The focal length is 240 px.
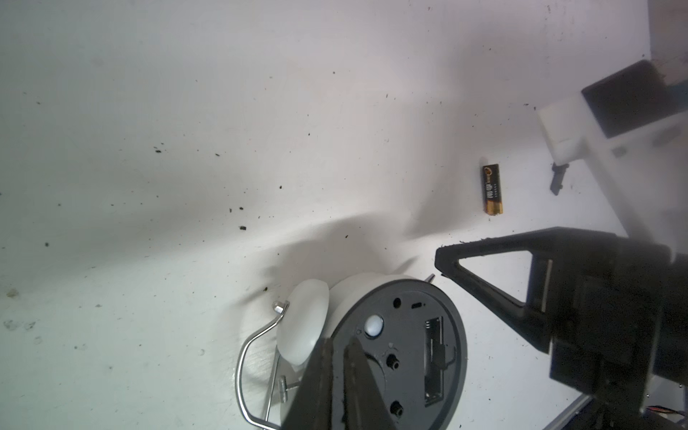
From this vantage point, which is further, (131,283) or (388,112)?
(388,112)

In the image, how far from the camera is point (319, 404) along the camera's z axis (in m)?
0.063

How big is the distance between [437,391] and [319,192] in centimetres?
16.0

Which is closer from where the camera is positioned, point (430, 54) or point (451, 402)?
point (451, 402)

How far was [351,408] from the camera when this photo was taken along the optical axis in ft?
0.212

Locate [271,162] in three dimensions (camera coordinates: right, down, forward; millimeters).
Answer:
(-53, -35, 173)

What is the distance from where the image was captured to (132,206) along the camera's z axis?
0.465 feet

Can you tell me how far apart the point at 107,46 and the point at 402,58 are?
21.0 cm

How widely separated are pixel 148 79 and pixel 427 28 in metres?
0.232

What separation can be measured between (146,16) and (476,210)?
0.304 meters

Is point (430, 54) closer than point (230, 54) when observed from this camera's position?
No

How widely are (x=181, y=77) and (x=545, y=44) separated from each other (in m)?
0.403

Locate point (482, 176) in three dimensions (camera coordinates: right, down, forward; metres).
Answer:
(0.147, -0.039, 0.261)

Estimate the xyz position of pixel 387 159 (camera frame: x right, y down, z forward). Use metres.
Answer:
(0.037, -0.045, 0.212)

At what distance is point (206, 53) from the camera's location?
0.510 ft

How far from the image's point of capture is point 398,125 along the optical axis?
215 mm

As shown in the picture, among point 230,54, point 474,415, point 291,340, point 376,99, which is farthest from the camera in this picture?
point 474,415

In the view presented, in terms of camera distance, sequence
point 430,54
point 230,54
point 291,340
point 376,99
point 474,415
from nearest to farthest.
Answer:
1. point 291,340
2. point 230,54
3. point 376,99
4. point 430,54
5. point 474,415

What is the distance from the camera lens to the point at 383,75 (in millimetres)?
209

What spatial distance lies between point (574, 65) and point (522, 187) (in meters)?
0.192

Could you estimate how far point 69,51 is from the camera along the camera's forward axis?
0.423 ft

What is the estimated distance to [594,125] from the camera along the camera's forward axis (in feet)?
0.429

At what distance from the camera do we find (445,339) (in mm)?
175
